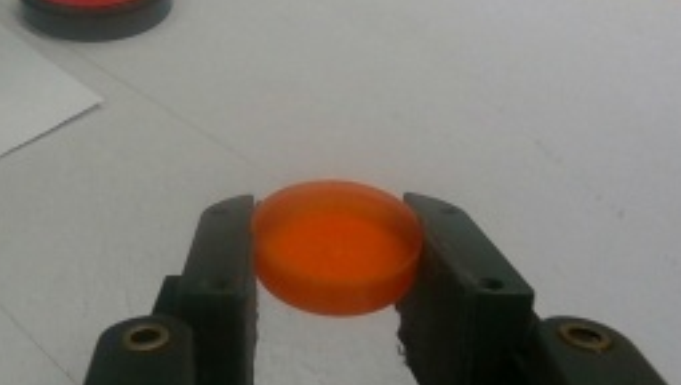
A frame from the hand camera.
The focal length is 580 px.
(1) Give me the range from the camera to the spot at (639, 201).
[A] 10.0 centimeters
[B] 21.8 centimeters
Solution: B
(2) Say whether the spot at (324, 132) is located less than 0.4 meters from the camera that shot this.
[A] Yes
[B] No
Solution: A
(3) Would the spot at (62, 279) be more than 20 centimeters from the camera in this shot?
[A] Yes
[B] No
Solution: B
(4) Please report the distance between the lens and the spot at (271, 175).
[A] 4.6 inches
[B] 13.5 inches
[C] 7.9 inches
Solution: C
